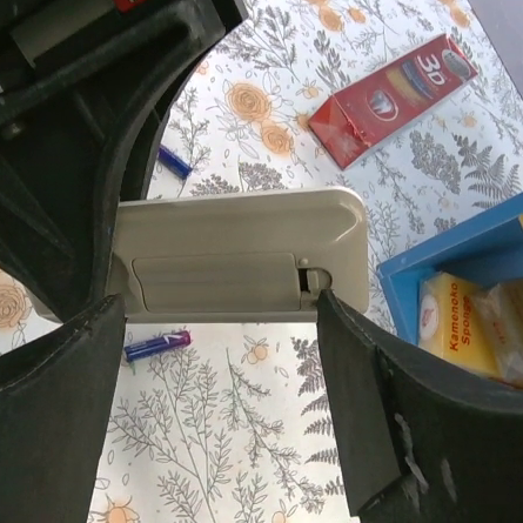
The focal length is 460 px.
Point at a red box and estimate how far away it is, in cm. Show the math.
Pixel: (361, 114)
Edges: (374, 71), (409, 123)
Size in pixels = √((409 − 374)² + (123 − 71)²) = 63 px
Real size ≈ 5.5 cm
Depth = focal length × real size / size in pixels = 460 × 5.5 / 63 = 40.2 cm
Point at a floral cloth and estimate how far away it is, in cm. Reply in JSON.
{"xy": [220, 437], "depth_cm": 29.5}
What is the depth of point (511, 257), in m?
0.353
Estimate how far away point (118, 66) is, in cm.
10.8
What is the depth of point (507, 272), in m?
0.354
